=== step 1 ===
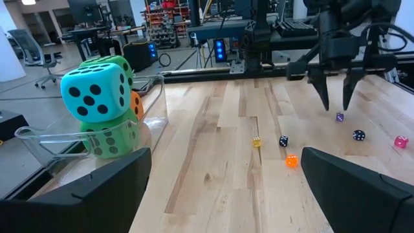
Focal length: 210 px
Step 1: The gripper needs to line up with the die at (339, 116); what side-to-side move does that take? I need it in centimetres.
25.6 centimetres to the right
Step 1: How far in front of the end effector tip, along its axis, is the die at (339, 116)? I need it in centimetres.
30.5 centimetres
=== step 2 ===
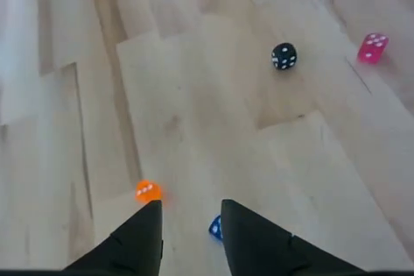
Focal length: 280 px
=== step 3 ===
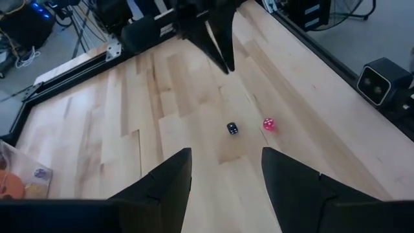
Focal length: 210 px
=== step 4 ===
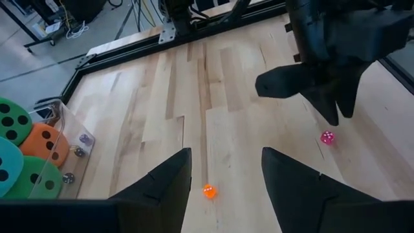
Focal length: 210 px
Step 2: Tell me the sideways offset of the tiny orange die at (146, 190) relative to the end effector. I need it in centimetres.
2.4 centimetres to the left
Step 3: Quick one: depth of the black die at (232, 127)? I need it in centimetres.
33.2 centimetres
